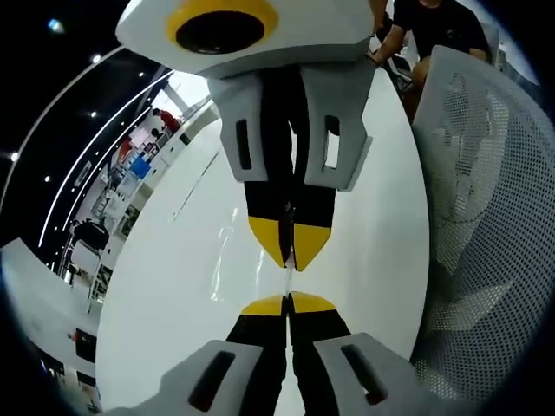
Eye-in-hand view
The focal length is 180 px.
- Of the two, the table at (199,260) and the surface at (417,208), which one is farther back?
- The table at (199,260).
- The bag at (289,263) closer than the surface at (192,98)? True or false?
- True.
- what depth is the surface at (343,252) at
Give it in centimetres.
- 19.9 centimetres.
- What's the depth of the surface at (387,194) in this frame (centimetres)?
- 21.0 centimetres.
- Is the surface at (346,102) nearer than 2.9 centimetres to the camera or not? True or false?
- False.
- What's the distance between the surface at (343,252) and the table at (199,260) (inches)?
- 10.3 inches.
